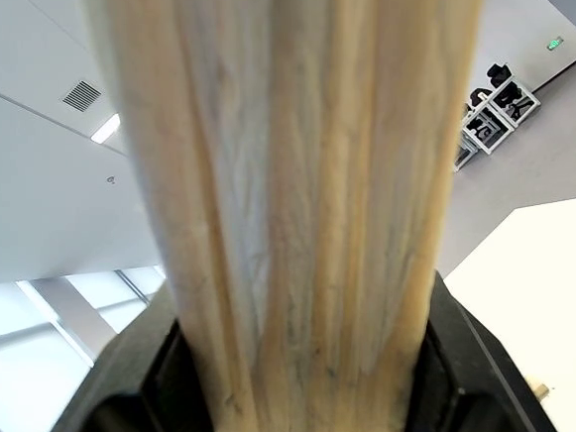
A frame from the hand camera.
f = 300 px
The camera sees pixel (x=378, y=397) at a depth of 2.4 inches.
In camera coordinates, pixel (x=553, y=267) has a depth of 17.4 inches.
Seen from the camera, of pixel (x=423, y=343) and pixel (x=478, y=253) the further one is pixel (x=478, y=253).
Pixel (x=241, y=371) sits 2.4 inches from the camera.
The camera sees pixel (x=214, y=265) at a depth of 2.2 inches.
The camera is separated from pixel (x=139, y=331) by 2.4 inches.
